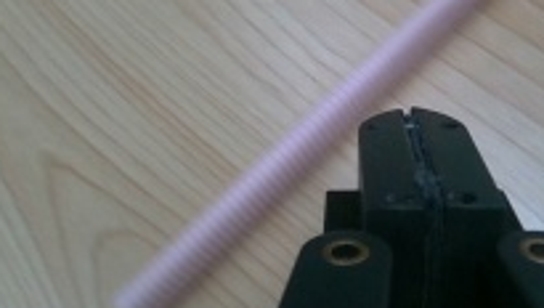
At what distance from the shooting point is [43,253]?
0.160 metres

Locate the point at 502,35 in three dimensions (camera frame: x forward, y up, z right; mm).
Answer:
(143, 31, 60)

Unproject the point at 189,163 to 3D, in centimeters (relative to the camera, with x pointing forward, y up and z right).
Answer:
(15.7, -0.2, -2.1)

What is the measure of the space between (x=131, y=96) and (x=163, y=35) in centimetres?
2.1

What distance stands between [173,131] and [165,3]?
1.73 inches

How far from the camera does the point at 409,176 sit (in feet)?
0.271

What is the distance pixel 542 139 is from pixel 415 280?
0.073 meters

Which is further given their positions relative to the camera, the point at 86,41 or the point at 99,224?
the point at 86,41

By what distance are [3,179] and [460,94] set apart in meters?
0.127

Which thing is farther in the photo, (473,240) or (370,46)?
(370,46)

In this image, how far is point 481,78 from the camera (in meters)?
0.141

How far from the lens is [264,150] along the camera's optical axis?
5.98 inches

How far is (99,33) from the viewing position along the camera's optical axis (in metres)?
0.184

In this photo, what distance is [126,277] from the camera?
150mm

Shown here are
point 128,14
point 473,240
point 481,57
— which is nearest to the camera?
point 473,240

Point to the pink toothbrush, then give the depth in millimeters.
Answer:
(380, 57), 152 millimeters

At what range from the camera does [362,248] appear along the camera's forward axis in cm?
7.2

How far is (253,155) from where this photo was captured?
5.99 inches
